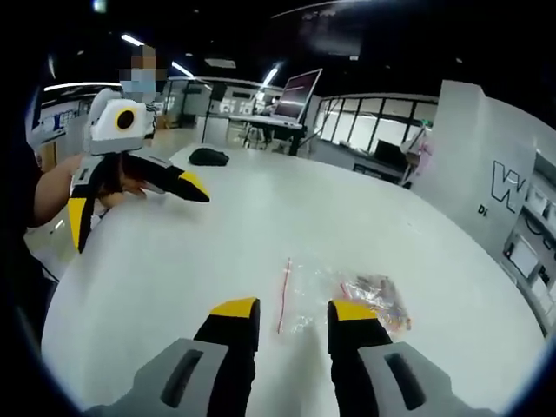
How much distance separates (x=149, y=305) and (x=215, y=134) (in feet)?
12.579

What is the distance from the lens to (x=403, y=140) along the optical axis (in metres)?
3.033

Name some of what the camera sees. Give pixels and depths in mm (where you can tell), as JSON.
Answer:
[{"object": "clear resealable bag", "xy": [360, 294]}, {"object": "black mouse", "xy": [208, 156], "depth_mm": 411}, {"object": "monitor", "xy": [300, 87], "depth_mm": 631}, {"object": "white table", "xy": [261, 217], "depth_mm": 271}]

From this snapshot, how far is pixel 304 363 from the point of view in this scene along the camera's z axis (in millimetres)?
105

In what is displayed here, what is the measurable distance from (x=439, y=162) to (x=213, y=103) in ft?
13.513

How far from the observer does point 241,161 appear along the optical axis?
20.68 inches

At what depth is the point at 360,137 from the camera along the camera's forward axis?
418.0 cm

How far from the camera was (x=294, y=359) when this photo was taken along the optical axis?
4.22 inches

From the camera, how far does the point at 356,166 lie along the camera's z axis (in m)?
2.315

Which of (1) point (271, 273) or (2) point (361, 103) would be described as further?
(2) point (361, 103)

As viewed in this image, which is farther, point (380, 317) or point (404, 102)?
point (404, 102)

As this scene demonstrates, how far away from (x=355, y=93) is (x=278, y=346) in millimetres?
5382

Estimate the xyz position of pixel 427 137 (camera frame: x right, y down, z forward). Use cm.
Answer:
(217.6, -125.1, 205.8)

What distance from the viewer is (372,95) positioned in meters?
3.534

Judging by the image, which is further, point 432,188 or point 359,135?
point 359,135

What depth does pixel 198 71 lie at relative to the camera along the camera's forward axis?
3522 mm

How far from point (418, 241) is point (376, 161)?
7.647 feet

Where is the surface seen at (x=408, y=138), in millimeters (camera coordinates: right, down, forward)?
(2443, -1611, 2904)
